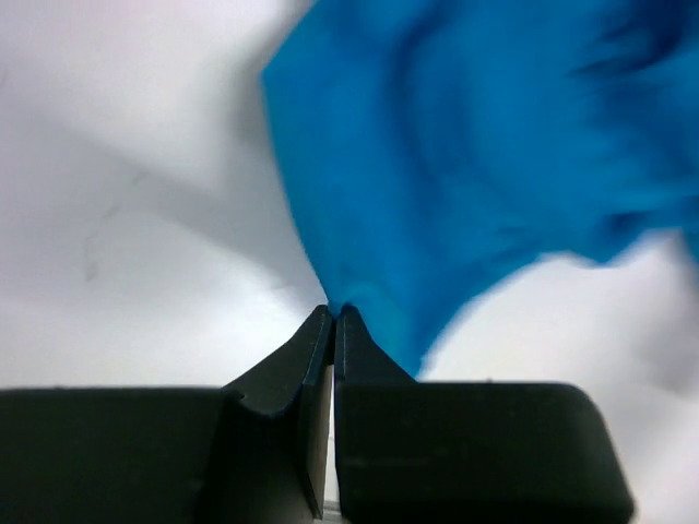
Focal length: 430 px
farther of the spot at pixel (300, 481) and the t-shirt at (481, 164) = t-shirt at (481, 164)
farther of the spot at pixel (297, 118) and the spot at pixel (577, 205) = spot at pixel (577, 205)
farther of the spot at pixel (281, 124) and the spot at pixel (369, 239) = spot at pixel (369, 239)
